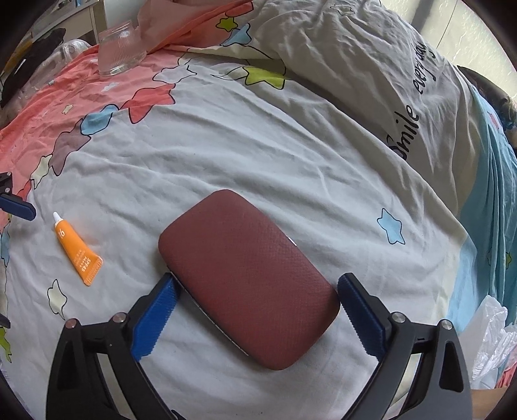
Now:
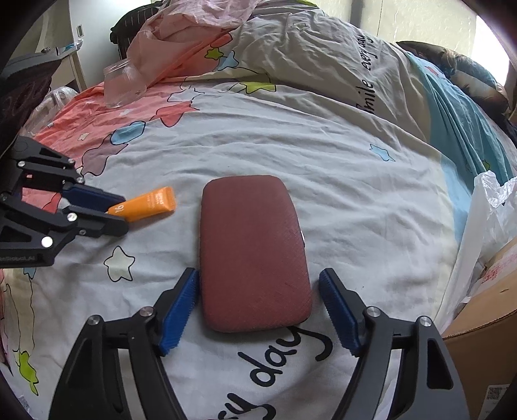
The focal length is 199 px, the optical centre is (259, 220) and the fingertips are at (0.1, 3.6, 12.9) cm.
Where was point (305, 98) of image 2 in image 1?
[317, 109]
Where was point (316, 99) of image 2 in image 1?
[332, 115]
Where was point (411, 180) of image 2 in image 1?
[410, 284]
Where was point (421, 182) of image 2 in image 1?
[422, 284]
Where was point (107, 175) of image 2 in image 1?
[62, 180]
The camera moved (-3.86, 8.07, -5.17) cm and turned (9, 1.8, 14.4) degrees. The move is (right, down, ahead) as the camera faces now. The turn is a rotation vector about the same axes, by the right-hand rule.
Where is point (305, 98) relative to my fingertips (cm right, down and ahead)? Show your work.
Match in image 1: (317, 109)
Lens distortion: too large to triangulate
Depth by eye ≈ 23.5 cm
Right of the camera ≈ 6.5 cm
Down from the camera ≈ -17.2 cm
From the fingertips = (right, down, depth) − fingertips = (6.5, -17.2, 23.5) − (0.1, 3.6, 12.9) = (6.4, -20.8, 10.6) cm
Between the fingers? no
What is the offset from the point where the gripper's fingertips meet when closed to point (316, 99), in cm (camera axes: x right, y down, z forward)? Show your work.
Match in image 1: (332, 115)
Lens distortion: too large to triangulate
Depth by eye ≈ 23.1 cm
Right of the camera ≈ 8.0 cm
Down from the camera ≈ -16.9 cm
From the fingertips = (right, down, depth) − fingertips = (8.0, -16.9, 23.1) − (0.1, 3.6, 12.9) = (7.9, -20.5, 10.2) cm
Between the fingers? no
